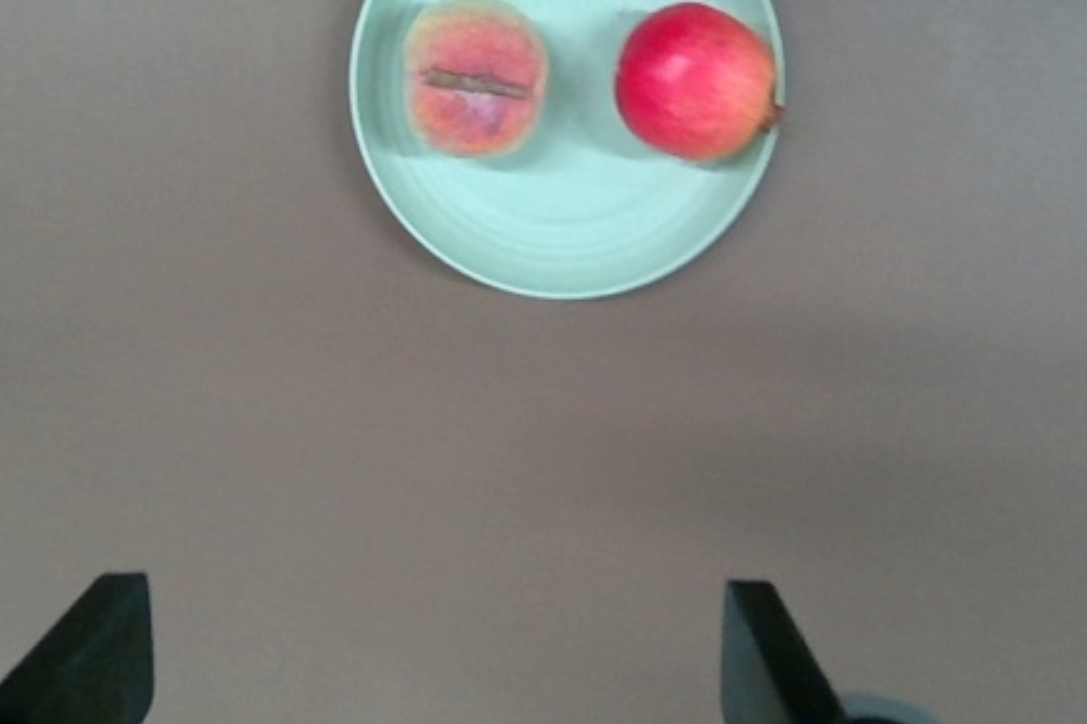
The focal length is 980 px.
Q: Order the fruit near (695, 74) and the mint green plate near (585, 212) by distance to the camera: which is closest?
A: fruit
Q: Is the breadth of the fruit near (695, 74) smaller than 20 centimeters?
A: yes
